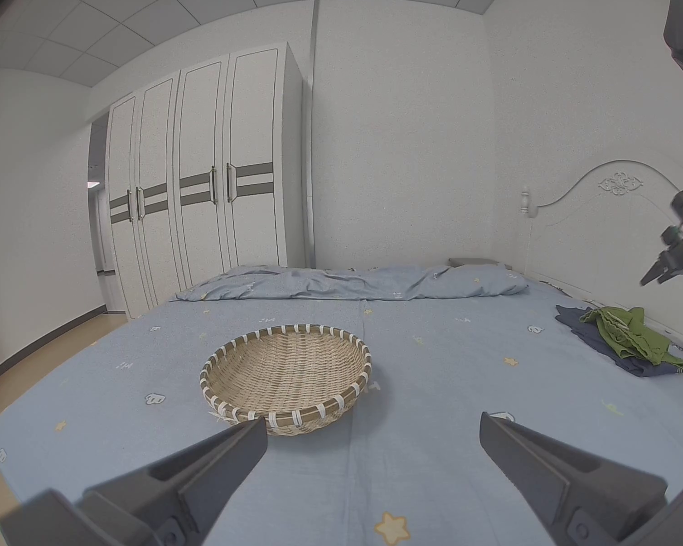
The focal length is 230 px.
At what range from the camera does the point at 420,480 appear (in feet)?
0.655

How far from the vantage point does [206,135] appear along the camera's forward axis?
133.6cm

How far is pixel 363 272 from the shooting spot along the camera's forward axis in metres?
1.143

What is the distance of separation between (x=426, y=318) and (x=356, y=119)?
174.5cm

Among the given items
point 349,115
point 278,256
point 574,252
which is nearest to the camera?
point 574,252

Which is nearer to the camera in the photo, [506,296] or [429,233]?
[506,296]

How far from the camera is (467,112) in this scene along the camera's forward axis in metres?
1.622

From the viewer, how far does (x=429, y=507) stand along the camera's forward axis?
16.4cm

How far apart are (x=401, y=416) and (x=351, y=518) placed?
0.174 metres

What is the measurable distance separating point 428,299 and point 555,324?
0.464 m

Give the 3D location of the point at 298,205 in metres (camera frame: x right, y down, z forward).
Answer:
(-0.327, -0.510, 1.781)

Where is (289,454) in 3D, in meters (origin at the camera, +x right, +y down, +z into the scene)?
(-0.076, 0.236, 0.255)

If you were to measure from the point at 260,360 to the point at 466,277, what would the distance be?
2.892 feet

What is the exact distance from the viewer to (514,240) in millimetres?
1439

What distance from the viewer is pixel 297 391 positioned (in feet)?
1.297

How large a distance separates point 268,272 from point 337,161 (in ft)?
3.765

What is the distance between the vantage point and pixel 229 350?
16.47 inches

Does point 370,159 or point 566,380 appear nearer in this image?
point 566,380

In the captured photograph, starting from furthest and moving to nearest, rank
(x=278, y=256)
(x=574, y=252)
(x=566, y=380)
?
(x=278, y=256), (x=574, y=252), (x=566, y=380)

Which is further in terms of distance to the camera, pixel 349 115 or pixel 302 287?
pixel 349 115

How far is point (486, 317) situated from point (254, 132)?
1.559 meters

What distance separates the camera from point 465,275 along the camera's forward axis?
3.134ft

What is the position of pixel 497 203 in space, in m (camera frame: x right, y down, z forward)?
(1.274, -0.623, 1.684)
